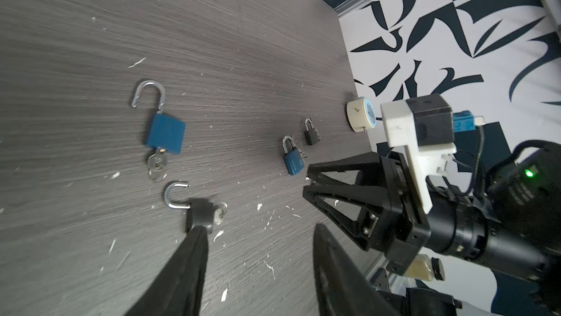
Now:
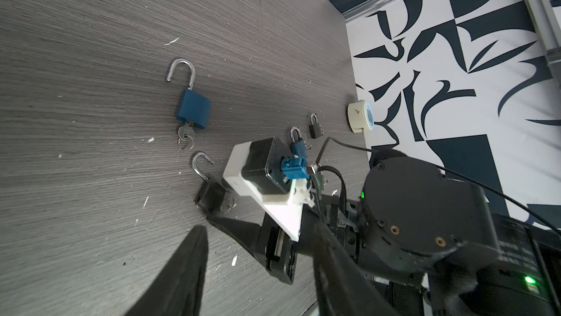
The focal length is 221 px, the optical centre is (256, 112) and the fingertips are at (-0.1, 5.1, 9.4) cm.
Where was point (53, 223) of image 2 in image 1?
out of view
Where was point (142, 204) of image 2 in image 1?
[107, 249]
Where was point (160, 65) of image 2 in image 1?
[124, 91]
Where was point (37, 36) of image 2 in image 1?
out of view
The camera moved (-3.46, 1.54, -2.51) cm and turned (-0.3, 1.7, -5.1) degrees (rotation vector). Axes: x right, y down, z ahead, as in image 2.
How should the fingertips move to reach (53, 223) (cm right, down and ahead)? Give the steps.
Match in image 1: out of view, so can't triangulate
Depth ~ 17.1 cm
Right of the camera ~ -15.8 cm
Down from the camera ~ 8.1 cm
Offset = (right, down, depth) - fingertips = (-15.8, 8.1, 17.1) - (-0.1, 5.1, 9.4) = (-15.7, 3.0, 7.7) cm
If I closed now, would that point be between the fingertips? no
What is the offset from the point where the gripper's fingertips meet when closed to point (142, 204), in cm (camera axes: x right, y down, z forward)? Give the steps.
Match in image 1: (107, 249)
Lens distortion: small
With the camera's turn undone = (107, 249) rotated by (0.3, -1.7, 5.1) degrees = (86, 236)
Disparity in x = 86 - 142 = -56 px
Pixels from centre = 86 - 256 = -170 px
Depth = (focal length * move right - pixels from centre * move ahead) / disparity = (221 * (-3.46) - (-170) * (-2.51)) / (-56) = (-764.66 - 426.7) / (-56) = -1191.36 / (-56) = 21.3 cm
Right of the camera ~ -11.2 cm
Down from the camera ~ 8.3 cm
Offset = (right, down, depth) - fingertips = (-11.2, 8.3, 21.3) - (-0.1, 5.1, 9.4) = (-11.1, 3.2, 11.9) cm
If I closed now, would that point be between the fingertips? no
